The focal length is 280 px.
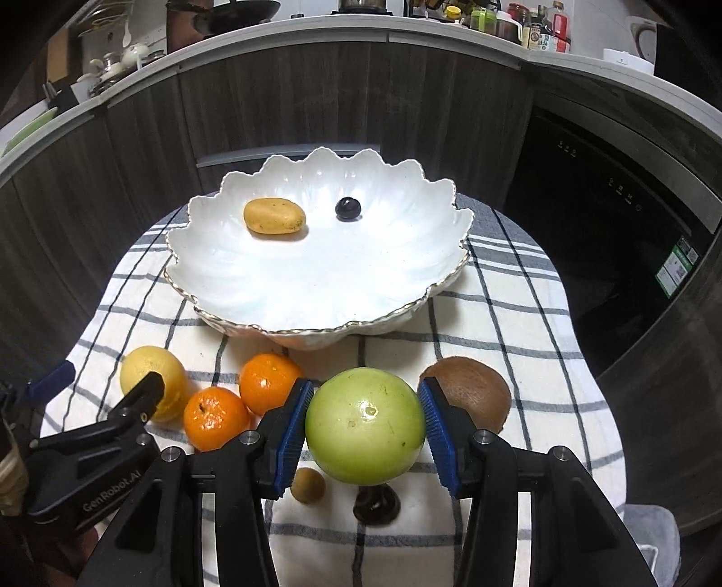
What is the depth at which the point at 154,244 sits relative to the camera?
0.997ft

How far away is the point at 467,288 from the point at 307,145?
0.661 meters

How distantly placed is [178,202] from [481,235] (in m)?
0.985

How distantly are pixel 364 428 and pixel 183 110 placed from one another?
37.09 inches

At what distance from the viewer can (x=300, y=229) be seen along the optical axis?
0.993 feet

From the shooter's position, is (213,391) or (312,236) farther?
(312,236)

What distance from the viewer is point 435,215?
0.869 ft

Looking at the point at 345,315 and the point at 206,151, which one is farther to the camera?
the point at 206,151

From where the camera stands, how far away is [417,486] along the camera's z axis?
150mm

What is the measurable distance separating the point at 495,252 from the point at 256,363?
0.932 feet

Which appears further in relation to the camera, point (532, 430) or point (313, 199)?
point (313, 199)

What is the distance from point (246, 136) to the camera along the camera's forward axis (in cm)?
63.7

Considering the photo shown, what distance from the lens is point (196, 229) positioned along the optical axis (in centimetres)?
23.9

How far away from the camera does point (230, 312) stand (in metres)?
0.210

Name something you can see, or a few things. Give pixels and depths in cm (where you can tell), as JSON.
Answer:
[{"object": "white bowl", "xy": [315, 329]}, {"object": "checked cloth", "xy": [496, 325], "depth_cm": 23.5}, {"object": "mango", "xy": [274, 216], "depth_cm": 27.1}, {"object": "small round fruit", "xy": [347, 208], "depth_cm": 30.3}, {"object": "green fruit", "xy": [364, 425], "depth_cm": 8.2}, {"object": "lemon", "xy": [153, 361], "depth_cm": 14.6}]

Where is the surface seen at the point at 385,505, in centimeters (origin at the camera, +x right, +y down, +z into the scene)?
(1.1, 10.7, 12.6)

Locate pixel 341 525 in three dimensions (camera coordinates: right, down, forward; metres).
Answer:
(-0.014, 0.130, 0.132)

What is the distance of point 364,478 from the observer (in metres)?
0.081
